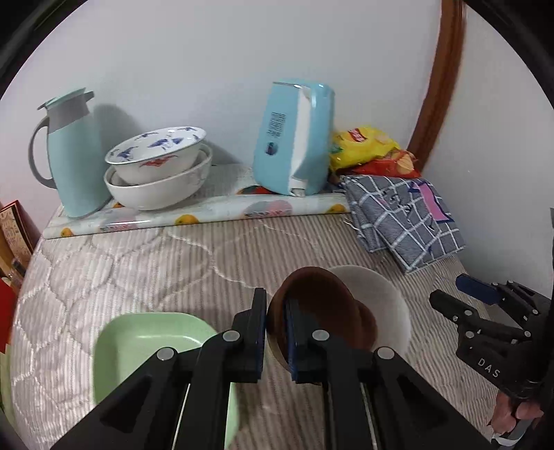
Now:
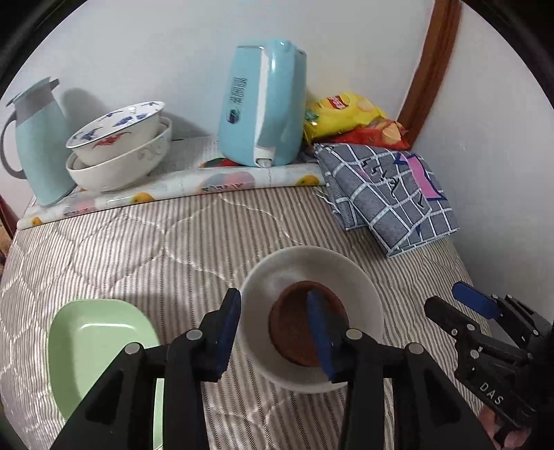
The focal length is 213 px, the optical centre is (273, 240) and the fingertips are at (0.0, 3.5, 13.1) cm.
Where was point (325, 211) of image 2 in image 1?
[352, 236]
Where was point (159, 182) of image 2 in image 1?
[204, 206]
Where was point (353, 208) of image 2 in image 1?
[376, 233]
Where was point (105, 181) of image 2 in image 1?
[149, 201]
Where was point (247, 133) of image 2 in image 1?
[283, 164]
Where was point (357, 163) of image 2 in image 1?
[378, 193]
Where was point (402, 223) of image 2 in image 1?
[418, 244]
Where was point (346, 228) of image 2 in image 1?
[370, 250]
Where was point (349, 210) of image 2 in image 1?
[372, 235]
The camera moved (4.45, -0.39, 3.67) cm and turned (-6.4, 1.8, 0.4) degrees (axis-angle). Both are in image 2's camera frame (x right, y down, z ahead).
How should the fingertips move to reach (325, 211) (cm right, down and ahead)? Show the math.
Same point in image 1: (352, 236)
Lens distortion: too large to triangulate
Depth ≈ 30.3 cm
Right of the camera ≈ 7.6 cm
Down from the camera ≈ -4.2 cm
From the fingertips = (right, down, depth) - fingertips = (7.6, -4.2, 30.3) - (0.0, 3.5, 13.1) = (7.6, -7.7, 17.2) cm
Would the fingertips close on that exact spot? no
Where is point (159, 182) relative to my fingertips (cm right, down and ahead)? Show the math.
Same point in image 1: (204, 206)
Lens distortion: too large to triangulate
Depth ≈ 26.1 cm
Right of the camera ≈ -16.0 cm
Down from the camera ≈ -8.1 cm
From the fingertips = (right, down, depth) - fingertips = (-16.0, -8.1, 26.1) - (0.0, 3.5, 13.1) = (-16.0, -11.6, 13.0) cm
Would the fingertips close on that exact spot? no
